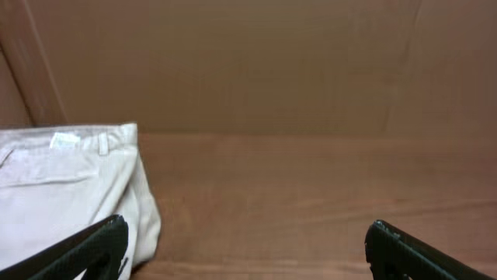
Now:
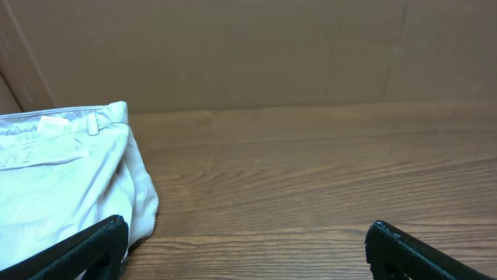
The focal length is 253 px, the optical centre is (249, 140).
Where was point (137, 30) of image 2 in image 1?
[151, 55]
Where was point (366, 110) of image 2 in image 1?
[365, 144]
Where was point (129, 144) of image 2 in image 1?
[136, 166]
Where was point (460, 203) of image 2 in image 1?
[453, 246]
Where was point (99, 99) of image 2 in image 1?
[111, 115]
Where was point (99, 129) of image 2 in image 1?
[110, 150]
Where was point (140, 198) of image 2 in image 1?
[143, 220]
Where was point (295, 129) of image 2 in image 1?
[296, 159]
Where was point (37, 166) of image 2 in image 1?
[49, 183]
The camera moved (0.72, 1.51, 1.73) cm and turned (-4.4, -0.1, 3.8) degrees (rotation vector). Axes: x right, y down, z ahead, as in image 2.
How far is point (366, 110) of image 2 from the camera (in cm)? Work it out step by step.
Same point in image 1: (365, 144)
Lens distortion: small
Without the rotation = (365, 144) rotated by (4.4, 0.1, -3.8) degrees = (365, 117)
Shift in y = 117 − 110 = 7 px, too small to triangulate
Depth ≈ 59.1 cm
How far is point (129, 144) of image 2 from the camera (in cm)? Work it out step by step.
Same point in image 1: (136, 166)
Lens distortion: small
Without the rotation = (136, 166) rotated by (4.4, 0.1, -3.8) degrees = (139, 154)
Shift in x = 139 − 129 = 10 px
Pixels from centre = 139 − 249 = -110 px
Depth = (focal length × move right − pixels from centre × move ahead) ÷ shift = (253 × 0.72 − (-110) × 1.73) ÷ 10 = (182.16 − (-190.3)) ÷ 10 = 372.46 ÷ 10 = 37.2 cm
